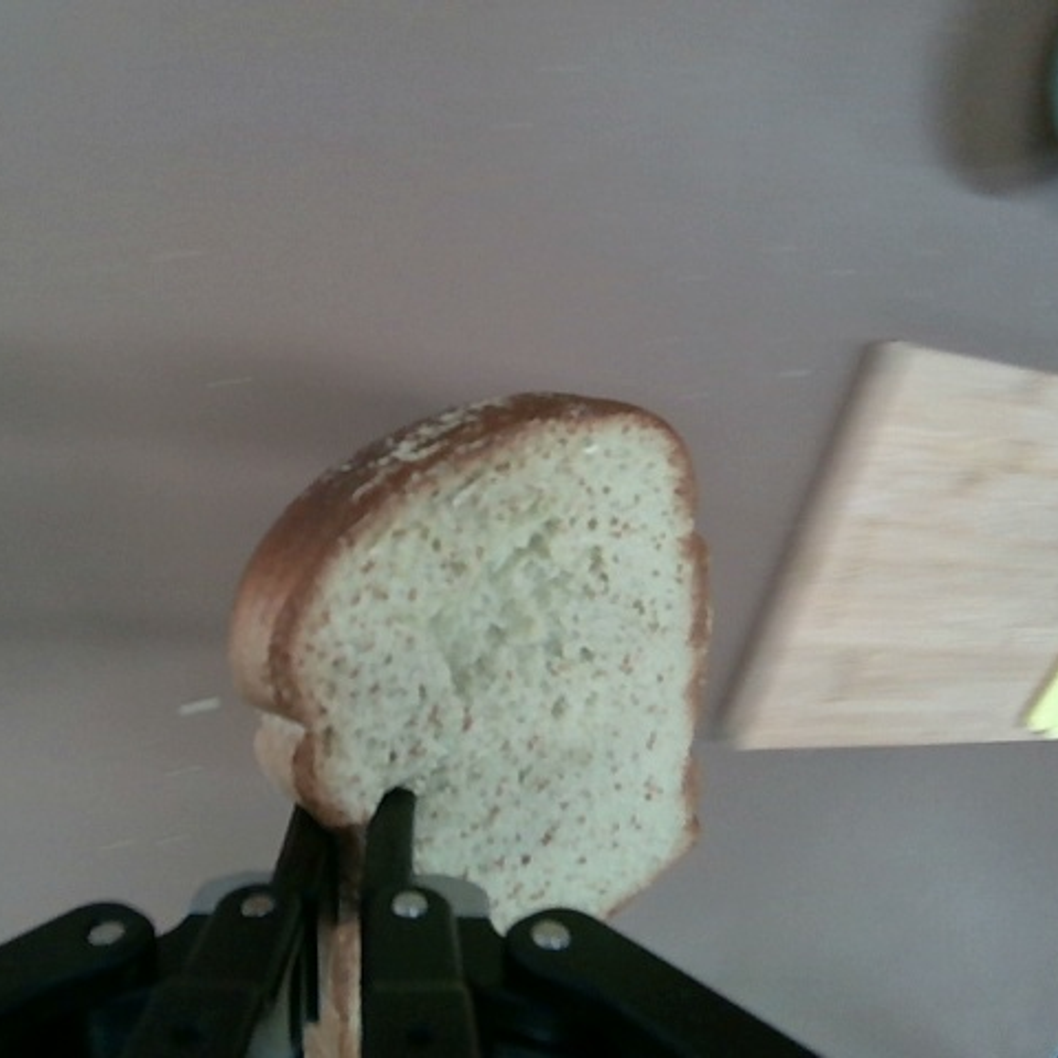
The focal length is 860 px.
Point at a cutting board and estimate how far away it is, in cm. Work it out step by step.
Position in the image: (951, 563)
Edge pixels: (878, 743), (1028, 371)
Size in pixels = sqrt((1028 - 878)^2 + (743 - 371)^2) = 401 px
Real size ≈ 23.6 cm
Depth = focal length * real size / size in pixels = 860 * 23.6 / 401 = 50.6 cm
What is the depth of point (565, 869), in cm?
18.3
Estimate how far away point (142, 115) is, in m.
0.287
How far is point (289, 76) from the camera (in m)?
0.295
